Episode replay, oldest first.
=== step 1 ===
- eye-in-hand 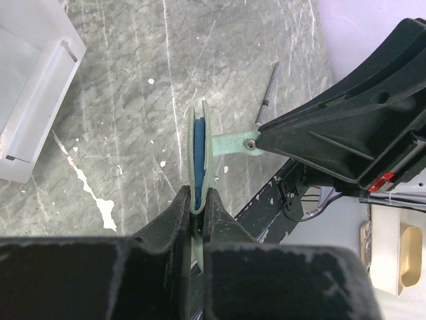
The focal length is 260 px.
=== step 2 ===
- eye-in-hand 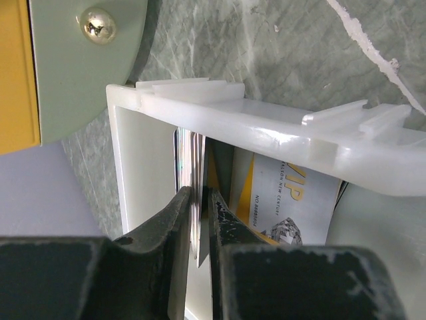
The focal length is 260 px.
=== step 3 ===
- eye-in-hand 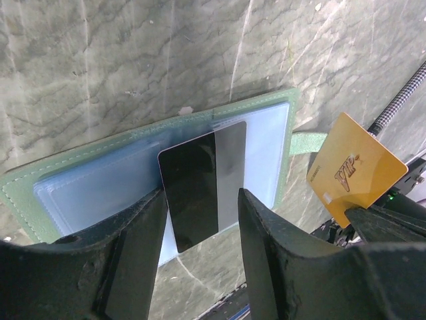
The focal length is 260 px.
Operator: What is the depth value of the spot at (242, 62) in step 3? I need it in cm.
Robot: 14.0
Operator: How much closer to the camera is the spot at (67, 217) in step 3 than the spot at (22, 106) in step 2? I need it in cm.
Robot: 5.6
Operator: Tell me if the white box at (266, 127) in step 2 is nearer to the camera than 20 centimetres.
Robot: Yes
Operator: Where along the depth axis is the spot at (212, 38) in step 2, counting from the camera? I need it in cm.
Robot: 18.2
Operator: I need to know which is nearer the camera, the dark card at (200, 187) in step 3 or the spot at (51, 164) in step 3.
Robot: spot at (51, 164) in step 3
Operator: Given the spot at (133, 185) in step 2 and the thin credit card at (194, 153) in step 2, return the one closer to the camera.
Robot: thin credit card at (194, 153) in step 2
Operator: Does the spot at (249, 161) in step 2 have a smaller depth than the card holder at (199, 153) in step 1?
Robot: No
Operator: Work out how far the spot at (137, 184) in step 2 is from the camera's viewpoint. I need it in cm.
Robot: 17.2
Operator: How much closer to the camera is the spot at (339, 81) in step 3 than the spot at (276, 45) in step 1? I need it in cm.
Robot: 26.9
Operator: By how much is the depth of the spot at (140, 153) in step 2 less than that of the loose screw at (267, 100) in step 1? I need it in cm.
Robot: 27.0
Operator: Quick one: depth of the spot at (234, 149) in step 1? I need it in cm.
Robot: 19.3
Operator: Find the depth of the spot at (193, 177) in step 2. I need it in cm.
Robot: 14.7
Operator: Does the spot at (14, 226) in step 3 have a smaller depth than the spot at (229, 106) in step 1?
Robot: Yes
